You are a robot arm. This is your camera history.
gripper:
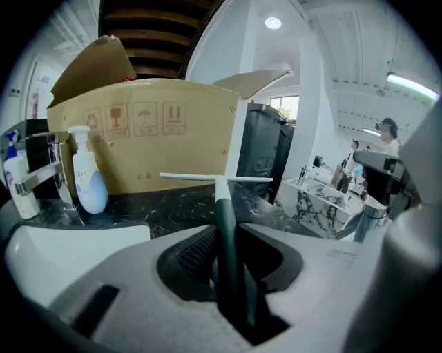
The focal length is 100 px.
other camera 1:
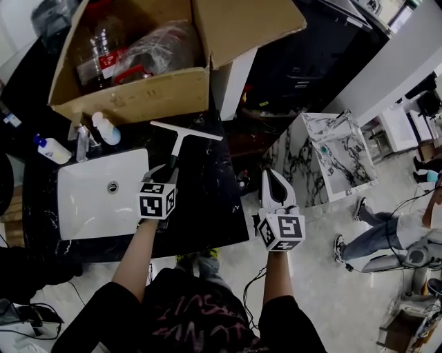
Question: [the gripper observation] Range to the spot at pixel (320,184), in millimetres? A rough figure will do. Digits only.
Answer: 717

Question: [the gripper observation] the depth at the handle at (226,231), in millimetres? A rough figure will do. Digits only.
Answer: 98

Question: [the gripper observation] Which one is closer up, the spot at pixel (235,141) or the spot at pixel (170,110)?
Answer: spot at pixel (170,110)

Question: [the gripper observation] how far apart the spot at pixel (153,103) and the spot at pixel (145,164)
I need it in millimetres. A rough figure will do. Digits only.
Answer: 133

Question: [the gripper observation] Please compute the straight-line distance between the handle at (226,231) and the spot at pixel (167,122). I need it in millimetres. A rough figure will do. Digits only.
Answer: 224

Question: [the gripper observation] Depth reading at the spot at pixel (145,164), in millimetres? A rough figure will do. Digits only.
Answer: 208

